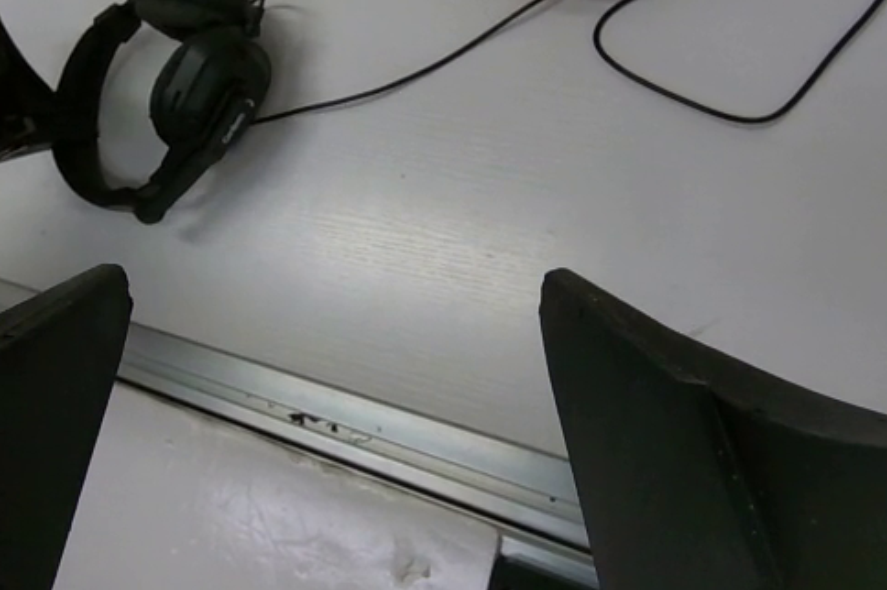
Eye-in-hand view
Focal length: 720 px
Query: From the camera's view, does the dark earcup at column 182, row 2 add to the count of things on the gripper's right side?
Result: No
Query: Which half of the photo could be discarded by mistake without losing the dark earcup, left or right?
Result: Right
